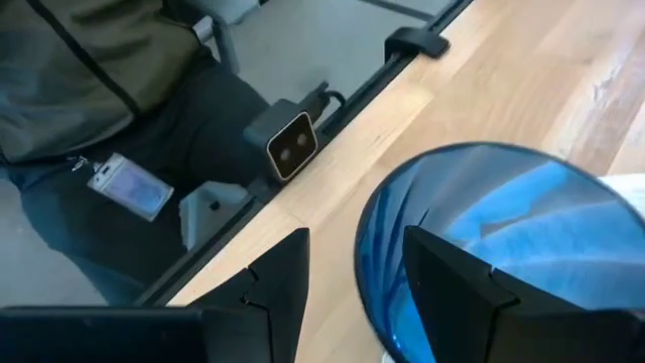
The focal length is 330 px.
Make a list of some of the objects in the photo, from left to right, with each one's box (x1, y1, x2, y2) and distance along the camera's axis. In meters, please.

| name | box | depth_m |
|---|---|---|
| ID badge | [88, 153, 173, 222] | 0.496 |
| black plastic clamp | [385, 27, 449, 62] | 0.333 |

